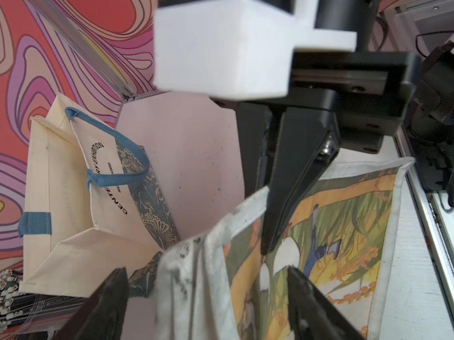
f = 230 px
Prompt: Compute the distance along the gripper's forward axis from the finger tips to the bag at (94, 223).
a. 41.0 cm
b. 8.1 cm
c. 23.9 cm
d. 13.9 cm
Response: d.

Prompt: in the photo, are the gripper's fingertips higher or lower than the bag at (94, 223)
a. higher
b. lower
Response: b.

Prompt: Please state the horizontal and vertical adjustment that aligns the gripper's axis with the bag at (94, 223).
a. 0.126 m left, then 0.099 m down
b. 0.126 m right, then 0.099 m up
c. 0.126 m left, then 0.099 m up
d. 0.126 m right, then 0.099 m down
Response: a.

